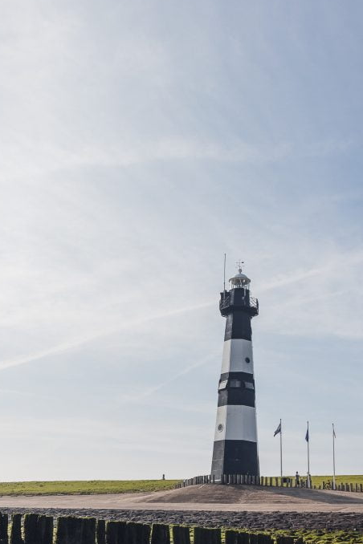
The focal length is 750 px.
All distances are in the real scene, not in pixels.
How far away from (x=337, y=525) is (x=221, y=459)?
2197cm

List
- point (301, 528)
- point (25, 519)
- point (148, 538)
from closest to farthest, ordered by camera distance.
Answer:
point (25, 519)
point (148, 538)
point (301, 528)

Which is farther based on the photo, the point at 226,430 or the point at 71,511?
the point at 226,430

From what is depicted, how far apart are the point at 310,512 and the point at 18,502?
24459 millimetres

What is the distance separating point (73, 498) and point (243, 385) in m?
16.3

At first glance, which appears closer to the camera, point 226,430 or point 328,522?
point 328,522

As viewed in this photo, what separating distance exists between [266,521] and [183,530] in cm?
2342

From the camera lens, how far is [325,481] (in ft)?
256

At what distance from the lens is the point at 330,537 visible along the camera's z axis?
3503 cm

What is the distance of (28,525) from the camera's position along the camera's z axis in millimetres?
12370

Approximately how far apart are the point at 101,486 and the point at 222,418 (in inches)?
778

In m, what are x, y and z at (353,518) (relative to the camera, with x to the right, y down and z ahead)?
(8.68, 12.54, 37.72)

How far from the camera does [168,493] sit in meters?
54.1

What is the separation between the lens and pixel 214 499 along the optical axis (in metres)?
50.6

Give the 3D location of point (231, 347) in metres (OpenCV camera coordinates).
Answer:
(4.04, 6.28, 60.82)

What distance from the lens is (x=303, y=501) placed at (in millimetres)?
49498

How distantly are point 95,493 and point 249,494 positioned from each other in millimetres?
17608

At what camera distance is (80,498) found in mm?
58193

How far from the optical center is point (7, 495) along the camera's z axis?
6440cm

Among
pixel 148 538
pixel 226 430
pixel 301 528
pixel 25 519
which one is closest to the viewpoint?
pixel 25 519

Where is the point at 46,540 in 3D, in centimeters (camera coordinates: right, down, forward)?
(-233, 465, 1253)

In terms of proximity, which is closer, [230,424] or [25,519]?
[25,519]

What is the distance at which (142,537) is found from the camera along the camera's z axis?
15363 mm
